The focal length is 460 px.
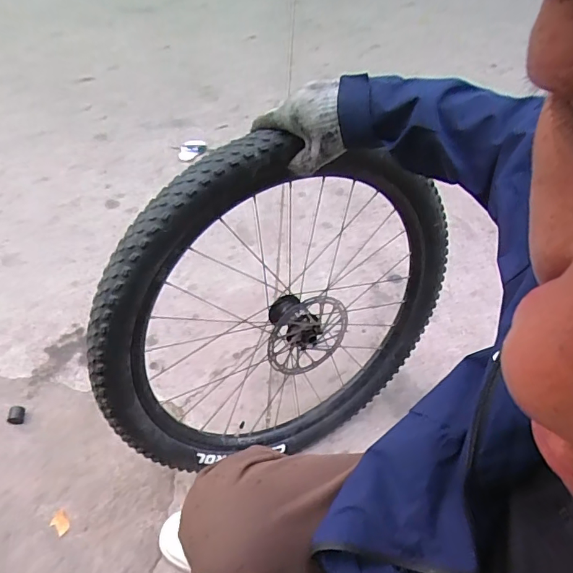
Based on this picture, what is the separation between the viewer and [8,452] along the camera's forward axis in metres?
0.930

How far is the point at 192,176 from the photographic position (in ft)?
1.819

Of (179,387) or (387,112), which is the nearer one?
(387,112)

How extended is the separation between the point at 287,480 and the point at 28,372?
853mm

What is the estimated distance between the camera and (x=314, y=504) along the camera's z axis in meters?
0.423

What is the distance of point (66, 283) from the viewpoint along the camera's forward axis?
3.981 ft

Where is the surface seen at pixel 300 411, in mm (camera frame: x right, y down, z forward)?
(32, 288, 1053)

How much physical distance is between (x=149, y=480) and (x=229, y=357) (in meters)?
0.321

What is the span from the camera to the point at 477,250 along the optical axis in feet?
4.315

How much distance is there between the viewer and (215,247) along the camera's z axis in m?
1.278

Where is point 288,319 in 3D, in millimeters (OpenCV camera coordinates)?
(3, 53, 727)

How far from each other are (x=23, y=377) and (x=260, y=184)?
0.797 meters

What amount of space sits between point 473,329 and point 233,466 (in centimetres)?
88.7

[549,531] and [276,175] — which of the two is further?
[276,175]

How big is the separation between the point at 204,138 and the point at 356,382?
3.426 feet

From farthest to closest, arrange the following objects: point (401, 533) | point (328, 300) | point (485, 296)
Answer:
1. point (485, 296)
2. point (328, 300)
3. point (401, 533)

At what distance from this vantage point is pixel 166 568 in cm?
81.8

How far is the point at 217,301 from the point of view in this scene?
3.981 feet

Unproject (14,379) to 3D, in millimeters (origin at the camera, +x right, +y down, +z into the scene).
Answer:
(-617, 210, 1033)

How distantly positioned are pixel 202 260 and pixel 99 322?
679mm

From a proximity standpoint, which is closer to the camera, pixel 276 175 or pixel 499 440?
pixel 499 440

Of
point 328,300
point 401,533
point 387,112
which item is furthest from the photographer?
point 328,300

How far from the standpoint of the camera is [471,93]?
48.7 centimetres
